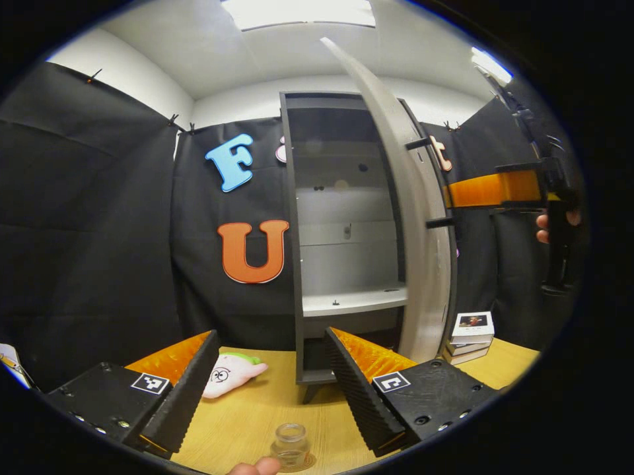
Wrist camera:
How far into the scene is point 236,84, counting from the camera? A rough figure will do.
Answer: 1366 mm
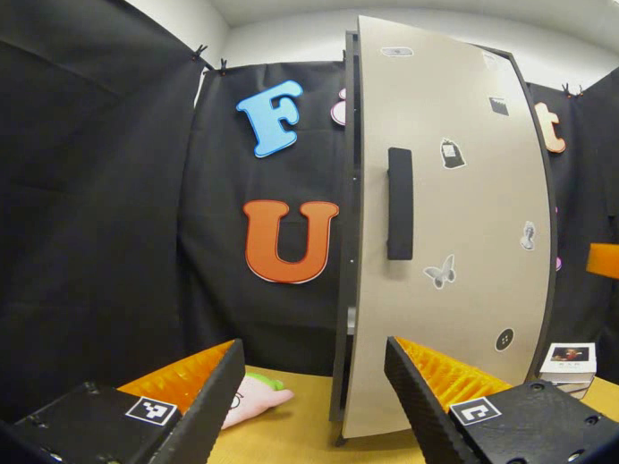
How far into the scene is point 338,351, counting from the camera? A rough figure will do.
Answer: 402 mm
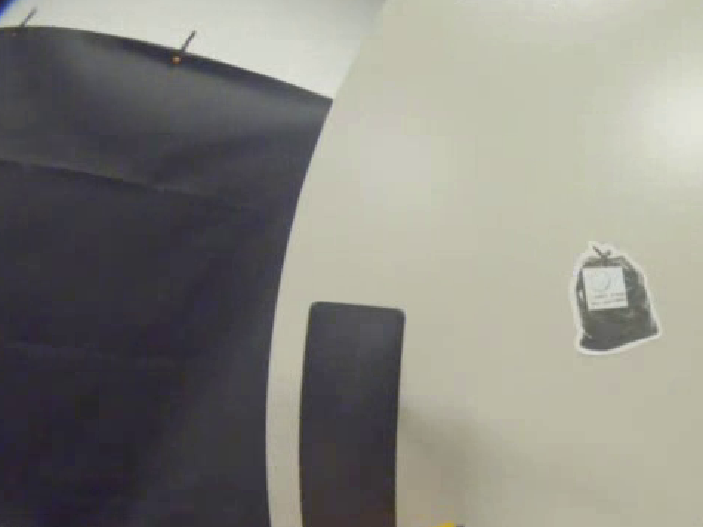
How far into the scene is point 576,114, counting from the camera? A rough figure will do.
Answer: 211 mm
